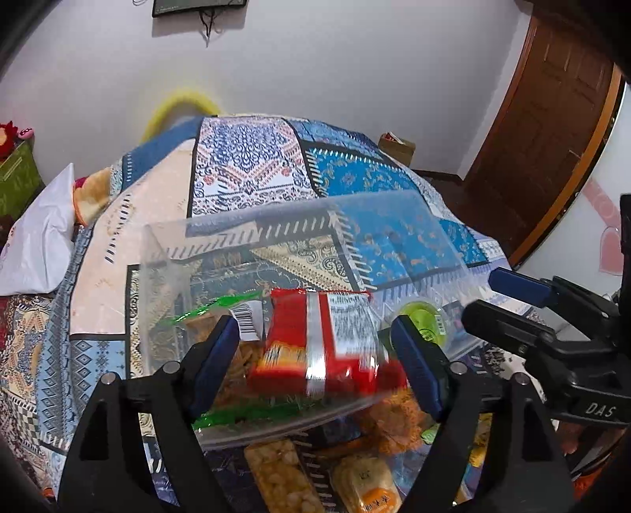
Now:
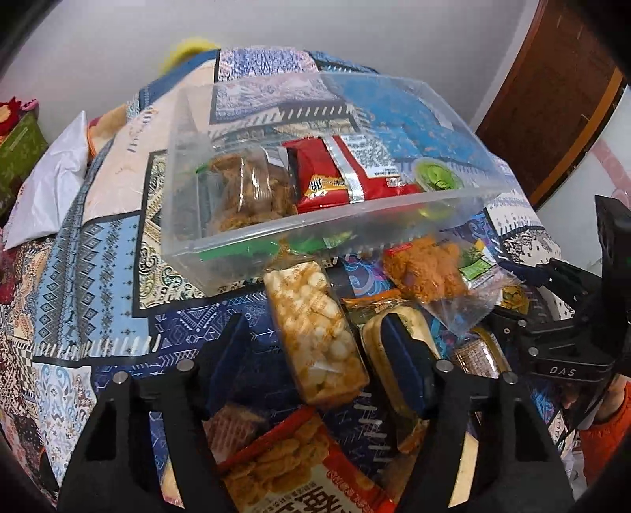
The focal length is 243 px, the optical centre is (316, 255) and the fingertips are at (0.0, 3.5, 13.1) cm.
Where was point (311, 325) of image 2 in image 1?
[285, 493]
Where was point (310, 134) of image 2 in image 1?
[288, 261]
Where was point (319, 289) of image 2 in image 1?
[292, 465]
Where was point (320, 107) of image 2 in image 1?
[300, 221]
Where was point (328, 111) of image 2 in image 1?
[309, 226]
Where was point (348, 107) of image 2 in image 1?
[331, 218]
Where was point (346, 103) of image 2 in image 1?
[330, 211]
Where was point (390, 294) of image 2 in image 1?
[358, 444]
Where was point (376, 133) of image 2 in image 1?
[359, 251]
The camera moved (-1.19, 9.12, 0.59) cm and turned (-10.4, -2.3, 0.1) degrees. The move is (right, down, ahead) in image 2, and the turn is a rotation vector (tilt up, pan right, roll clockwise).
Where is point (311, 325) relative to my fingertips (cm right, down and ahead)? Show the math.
Match in image 1: (285, 493)
Lens distortion: too large to triangulate
Depth ≈ 11.1 cm
Right of the camera = (x - centre x) * depth / focal length = (311 - 316) * 11.1 / 243 = -0.2 cm
Down from the camera = (y - centre y) * depth / focal length = (325 - 255) * 11.1 / 243 = 3.2 cm
Offset = (right, down, depth) - fingertips = (-0.2, 3.2, 11.1) - (0.0, 3.5, 13.1) = (-0.2, -0.3, -2.0) cm
Would the fingertips close on that exact spot? yes
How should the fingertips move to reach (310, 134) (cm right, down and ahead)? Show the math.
Match in image 1: (288, 261)
Lens distortion: too large to triangulate
Depth ≈ 24.1 cm
Right of the camera ≈ -0.7 cm
Down from the camera ≈ -13.1 cm
Offset = (right, down, depth) - fingertips = (-0.7, -13.1, 24.1) - (0.0, 3.5, 13.1) = (-0.7, -16.6, 11.0) cm
Would the fingertips close on that exact spot? no
